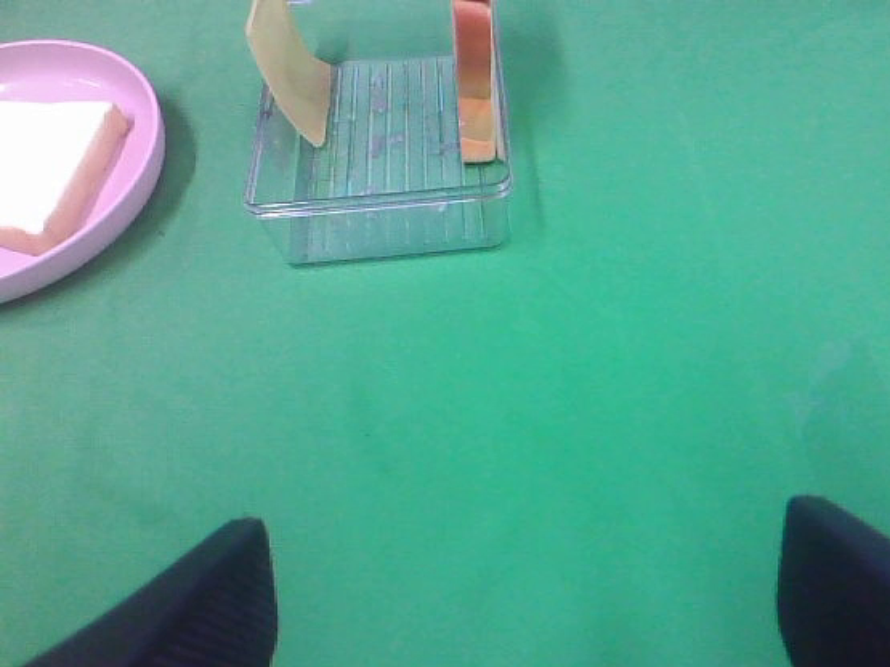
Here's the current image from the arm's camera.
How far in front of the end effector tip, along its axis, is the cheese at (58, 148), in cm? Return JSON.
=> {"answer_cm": 37.3}
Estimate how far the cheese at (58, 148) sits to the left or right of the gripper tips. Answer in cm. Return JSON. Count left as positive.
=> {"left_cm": 24.9}
